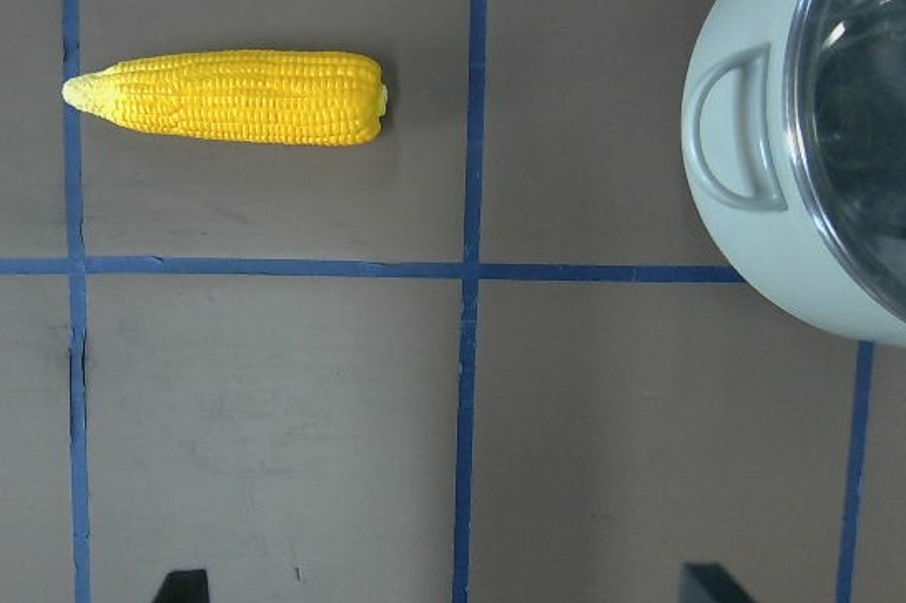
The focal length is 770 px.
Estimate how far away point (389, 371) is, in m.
0.47
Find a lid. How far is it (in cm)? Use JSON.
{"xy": [841, 40], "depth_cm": 40.5}
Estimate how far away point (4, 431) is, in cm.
48.1
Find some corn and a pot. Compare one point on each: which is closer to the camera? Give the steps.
Corn: pixel (243, 97), depth ≈ 41.5 cm
Pot: pixel (793, 115), depth ≈ 32.0 cm
Compare the depths: 32.0 < 41.5
Closer to the camera: pot
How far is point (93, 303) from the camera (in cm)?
47.2
